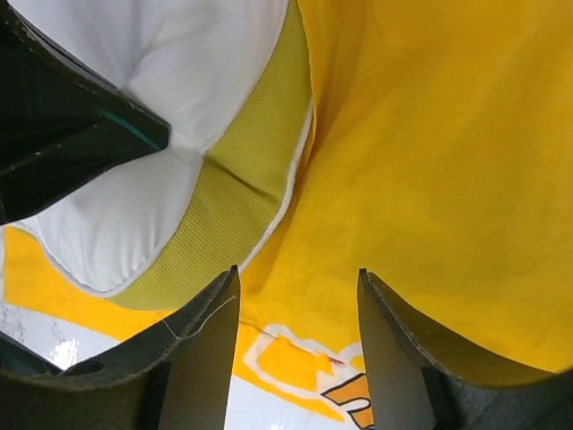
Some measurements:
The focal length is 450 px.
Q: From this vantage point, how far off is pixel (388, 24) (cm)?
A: 20.6 cm
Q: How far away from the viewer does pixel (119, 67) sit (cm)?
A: 21.0 cm
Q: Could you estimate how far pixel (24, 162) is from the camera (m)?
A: 0.158 m
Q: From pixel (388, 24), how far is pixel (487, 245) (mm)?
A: 111 mm
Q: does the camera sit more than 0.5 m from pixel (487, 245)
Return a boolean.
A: False
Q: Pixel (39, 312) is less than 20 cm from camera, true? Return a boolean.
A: False
